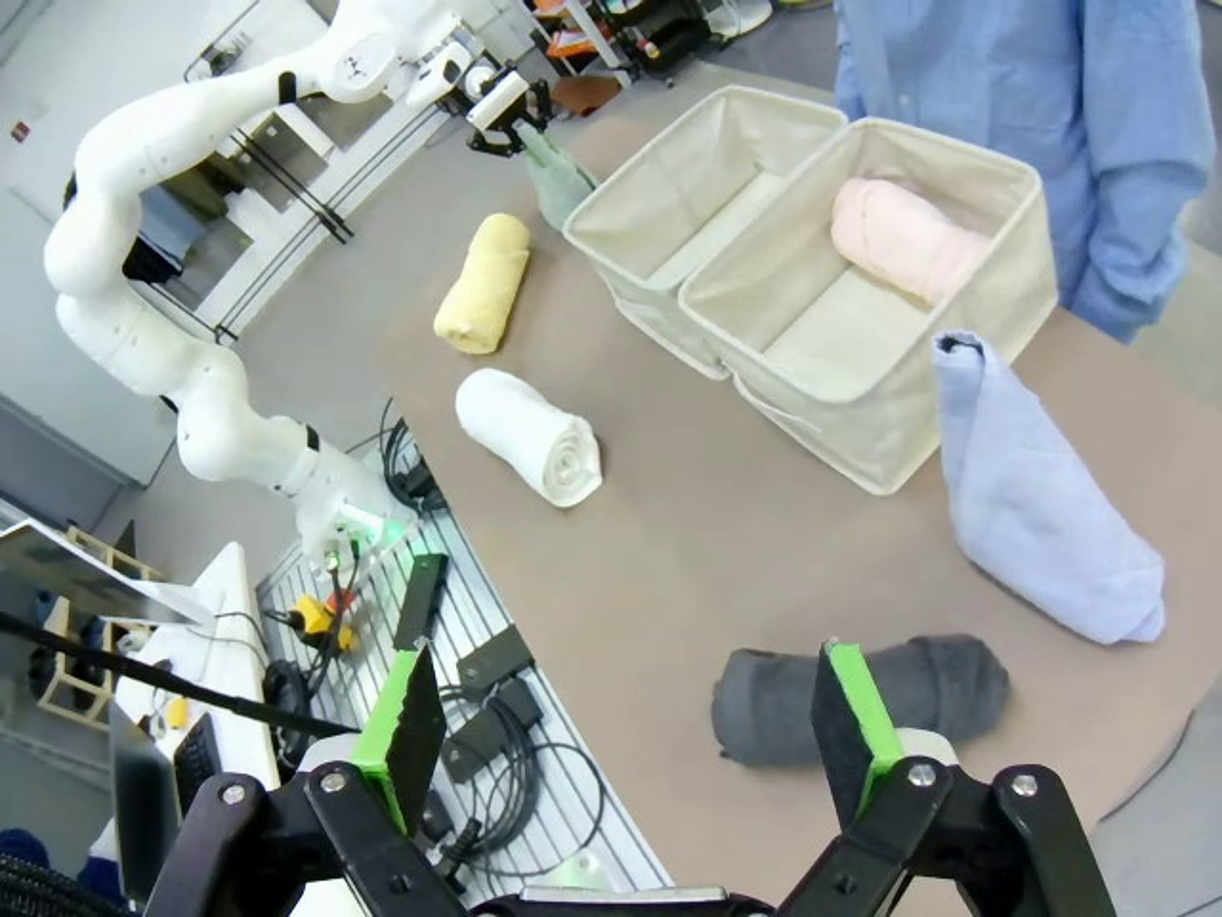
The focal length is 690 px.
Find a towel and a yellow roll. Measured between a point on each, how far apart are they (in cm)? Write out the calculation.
Towel: at (1033, 516), depth ≈ 39.9 cm
Yellow roll: at (472, 314), depth ≈ 88.9 cm
Difference in the image plane ≈ 52.1 cm
Depth difference = 88.9 - 39.9 = 49.0 cm
Distance = √(difference in the image plane² + depth difference²) = √(52.1² + 49.0²) = 71.5 cm
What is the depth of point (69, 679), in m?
2.366
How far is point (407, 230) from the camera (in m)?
3.355
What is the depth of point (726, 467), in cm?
65.8
